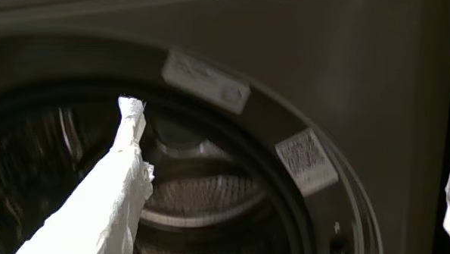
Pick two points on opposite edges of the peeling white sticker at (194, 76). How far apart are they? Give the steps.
Physical size ~ 6.9 cm
Edges: (165, 63), (246, 100)
Size in the image = sqrt((246 - 165)**2 + (100 - 63)**2) = 89 px
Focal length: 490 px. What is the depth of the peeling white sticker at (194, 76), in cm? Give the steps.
Distance from the camera = focal length * physical size / size in the image = 490 * 6.9 / 89 = 38.0 cm
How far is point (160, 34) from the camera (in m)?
0.35
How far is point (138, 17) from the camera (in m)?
0.34
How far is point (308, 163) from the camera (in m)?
0.44
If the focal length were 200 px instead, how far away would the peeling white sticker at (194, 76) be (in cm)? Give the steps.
Distance from the camera = focal length * physical size / size in the image = 200 * 6.9 / 89 = 15.5 cm
